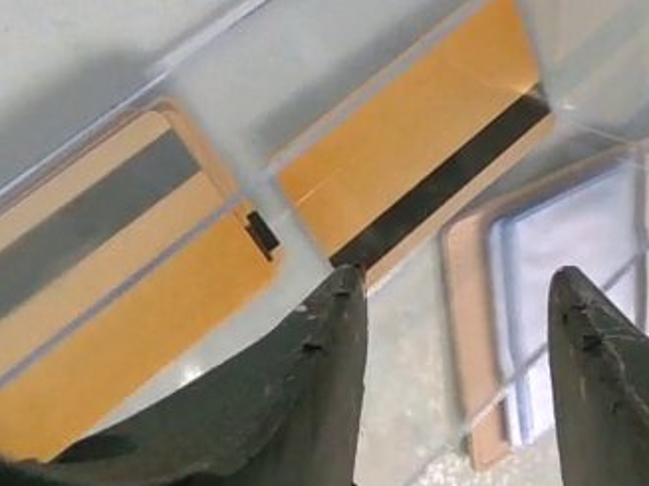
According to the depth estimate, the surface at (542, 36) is 25.3 cm from the camera.
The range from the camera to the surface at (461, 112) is 24.8 cm.
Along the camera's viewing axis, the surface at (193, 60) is 20.3 cm out.
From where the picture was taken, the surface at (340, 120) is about 22.9 cm away.
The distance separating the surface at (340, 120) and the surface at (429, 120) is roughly 3.0 cm.
